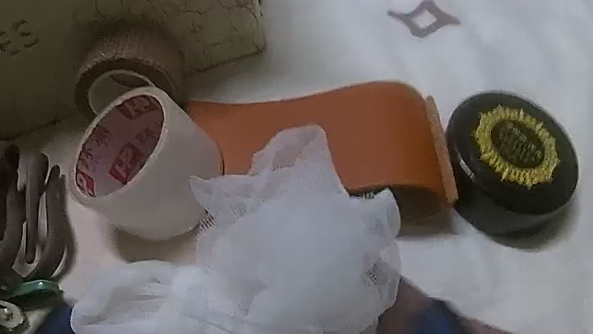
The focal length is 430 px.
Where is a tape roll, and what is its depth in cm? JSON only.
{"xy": [149, 178], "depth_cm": 11.8}
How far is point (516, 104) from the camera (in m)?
0.124
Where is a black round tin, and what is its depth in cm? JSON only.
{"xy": [516, 168], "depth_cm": 11.1}
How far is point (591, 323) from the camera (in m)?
0.093
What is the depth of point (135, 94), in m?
0.136
